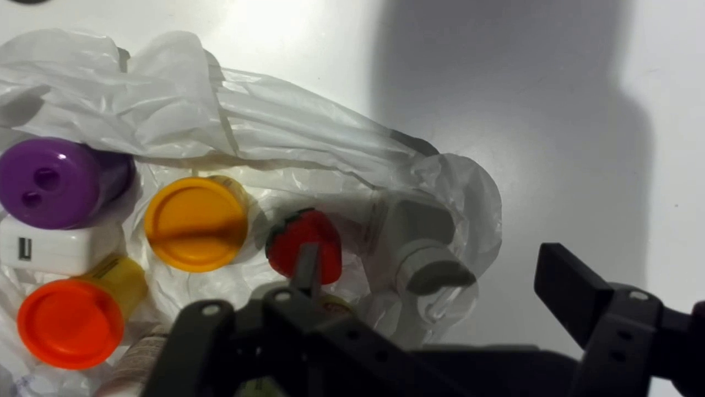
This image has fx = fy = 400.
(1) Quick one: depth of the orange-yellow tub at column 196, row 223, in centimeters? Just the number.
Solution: 21.2
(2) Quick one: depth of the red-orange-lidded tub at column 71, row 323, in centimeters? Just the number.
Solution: 21.8
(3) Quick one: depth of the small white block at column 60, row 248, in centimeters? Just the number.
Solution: 21.3
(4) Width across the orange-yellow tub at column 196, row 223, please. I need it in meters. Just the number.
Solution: 0.052
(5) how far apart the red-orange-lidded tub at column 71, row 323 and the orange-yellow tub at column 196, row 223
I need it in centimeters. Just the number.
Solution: 8.9
